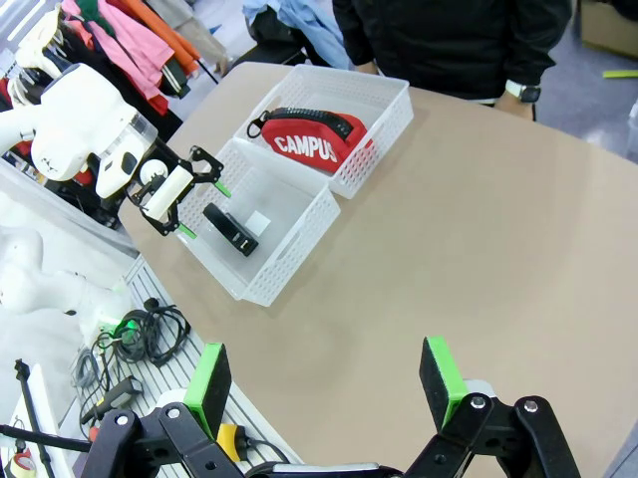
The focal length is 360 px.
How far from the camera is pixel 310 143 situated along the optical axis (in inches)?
23.65

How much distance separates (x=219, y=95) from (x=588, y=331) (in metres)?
1.03

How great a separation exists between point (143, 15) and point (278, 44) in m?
0.91

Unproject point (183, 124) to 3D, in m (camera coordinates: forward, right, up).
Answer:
(0.988, -0.402, 0.361)

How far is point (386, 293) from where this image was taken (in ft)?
1.56

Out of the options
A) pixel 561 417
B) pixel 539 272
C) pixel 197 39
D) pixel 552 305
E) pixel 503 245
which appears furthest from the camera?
pixel 197 39

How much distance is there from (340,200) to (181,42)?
171.1 cm

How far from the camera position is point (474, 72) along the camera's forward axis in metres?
0.58

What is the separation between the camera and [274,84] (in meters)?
0.85

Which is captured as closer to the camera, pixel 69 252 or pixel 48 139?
pixel 48 139

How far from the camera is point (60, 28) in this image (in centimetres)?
121.7

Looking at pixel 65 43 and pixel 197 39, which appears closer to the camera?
pixel 65 43

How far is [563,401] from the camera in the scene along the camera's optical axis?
0.31m

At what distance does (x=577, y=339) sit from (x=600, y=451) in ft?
0.46

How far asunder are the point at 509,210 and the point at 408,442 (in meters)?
0.32

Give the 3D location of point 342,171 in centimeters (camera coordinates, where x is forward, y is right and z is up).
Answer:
(51.2, 3.3, 10.7)

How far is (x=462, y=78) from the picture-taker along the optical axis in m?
0.61

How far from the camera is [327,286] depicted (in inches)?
20.61

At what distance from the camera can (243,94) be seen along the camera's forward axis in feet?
2.95

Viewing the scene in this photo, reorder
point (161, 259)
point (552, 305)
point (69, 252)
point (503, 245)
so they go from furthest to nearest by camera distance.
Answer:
point (69, 252), point (161, 259), point (503, 245), point (552, 305)

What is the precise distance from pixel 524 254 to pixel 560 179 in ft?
0.42

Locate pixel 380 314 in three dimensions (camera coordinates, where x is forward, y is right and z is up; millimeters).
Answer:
(467, 80, -89)
